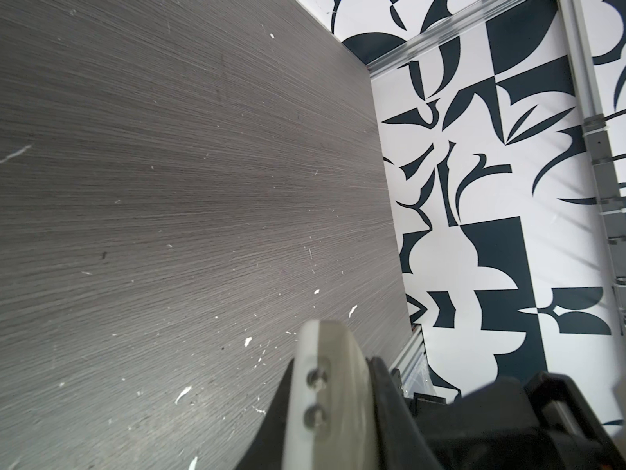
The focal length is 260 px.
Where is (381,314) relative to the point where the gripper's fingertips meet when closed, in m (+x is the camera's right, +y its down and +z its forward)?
(0.149, 0.118, 0.488)

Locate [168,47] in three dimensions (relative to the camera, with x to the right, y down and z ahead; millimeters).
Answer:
(-151, -185, 282)

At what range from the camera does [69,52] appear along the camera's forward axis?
0.220 metres

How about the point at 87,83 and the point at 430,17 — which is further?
the point at 430,17

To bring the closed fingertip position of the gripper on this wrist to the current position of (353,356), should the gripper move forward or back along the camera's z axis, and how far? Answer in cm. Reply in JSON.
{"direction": "back", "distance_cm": 2.6}

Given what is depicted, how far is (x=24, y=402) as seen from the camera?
186 millimetres

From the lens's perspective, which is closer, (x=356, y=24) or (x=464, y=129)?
(x=356, y=24)

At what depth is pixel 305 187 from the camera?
0.431 meters

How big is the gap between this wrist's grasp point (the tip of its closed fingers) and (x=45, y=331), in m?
0.211

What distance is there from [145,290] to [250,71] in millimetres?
294

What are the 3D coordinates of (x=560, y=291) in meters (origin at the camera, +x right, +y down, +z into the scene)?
(0.562, 0.119, 0.555)

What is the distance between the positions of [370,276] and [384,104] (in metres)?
0.501

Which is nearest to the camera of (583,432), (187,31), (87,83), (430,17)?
(583,432)

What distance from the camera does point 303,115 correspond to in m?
0.451

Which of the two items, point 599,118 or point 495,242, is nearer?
point 599,118

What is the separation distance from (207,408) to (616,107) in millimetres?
843

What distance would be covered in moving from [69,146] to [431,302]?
780 mm

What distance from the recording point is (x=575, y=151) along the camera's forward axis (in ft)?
1.691

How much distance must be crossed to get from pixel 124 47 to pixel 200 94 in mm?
72

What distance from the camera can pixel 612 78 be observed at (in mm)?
471

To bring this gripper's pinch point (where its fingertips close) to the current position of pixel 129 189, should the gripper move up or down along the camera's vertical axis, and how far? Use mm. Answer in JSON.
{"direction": "up", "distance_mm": 85}

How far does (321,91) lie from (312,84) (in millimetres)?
25

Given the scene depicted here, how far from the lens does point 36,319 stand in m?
0.193

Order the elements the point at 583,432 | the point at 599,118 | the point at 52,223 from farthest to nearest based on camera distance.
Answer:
the point at 599,118, the point at 52,223, the point at 583,432

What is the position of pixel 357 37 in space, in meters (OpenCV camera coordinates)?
(0.116, -0.470, 0.643)

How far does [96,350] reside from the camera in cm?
21.4

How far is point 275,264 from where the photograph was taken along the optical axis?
1.182 ft
